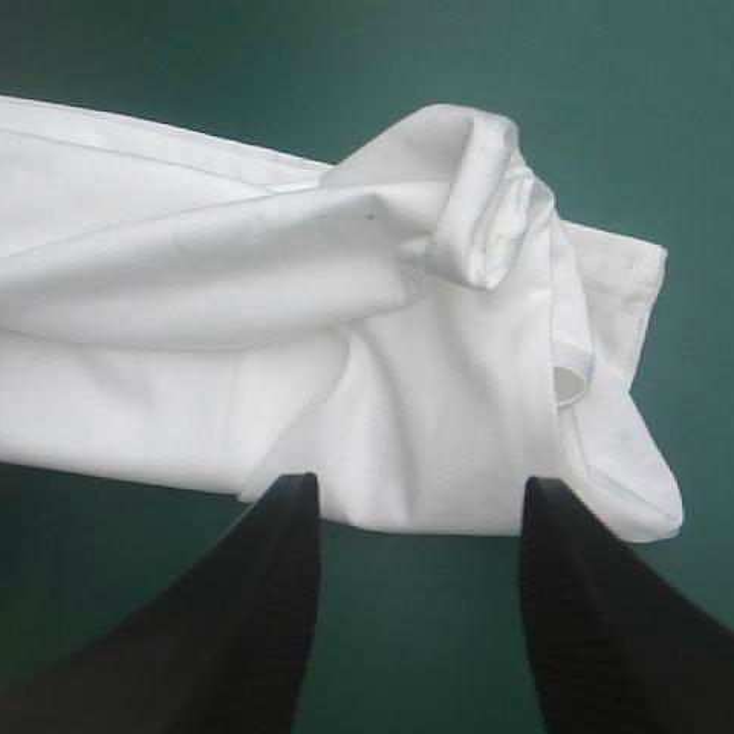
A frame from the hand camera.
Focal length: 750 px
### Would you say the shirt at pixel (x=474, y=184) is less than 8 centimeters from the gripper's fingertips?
no

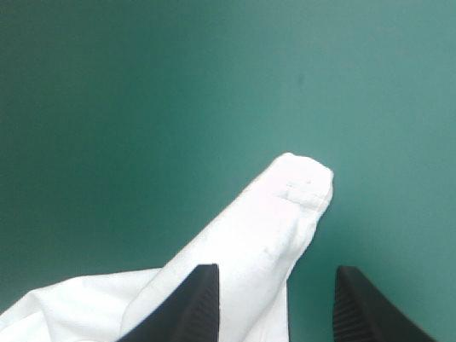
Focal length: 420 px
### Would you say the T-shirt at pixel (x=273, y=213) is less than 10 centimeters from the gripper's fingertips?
yes

